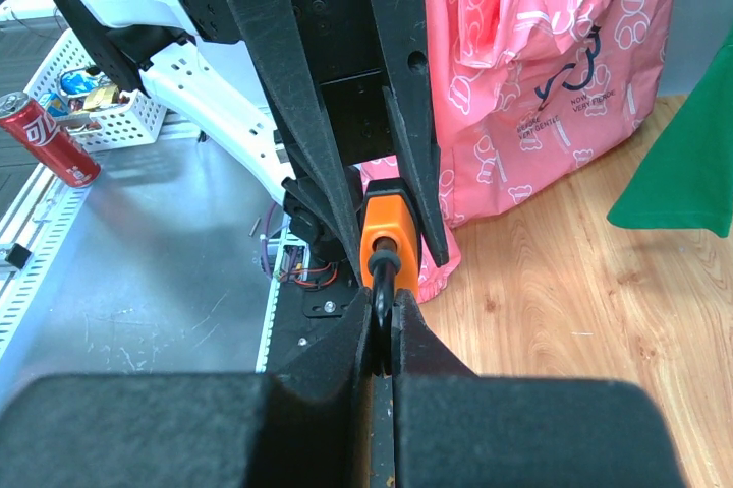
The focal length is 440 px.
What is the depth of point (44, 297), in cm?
58.9
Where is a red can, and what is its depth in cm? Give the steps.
Location: (34, 137)
Edges: (32, 155), (58, 125)
Size in pixels = sqrt((58 - 32)**2 + (155 - 125)**2) = 40 px
Real size ~ 5.7 cm
Distance = focal length * real size / size in pixels = 440 * 5.7 / 40 = 62.7 cm
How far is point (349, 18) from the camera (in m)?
0.172
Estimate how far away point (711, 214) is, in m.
0.390
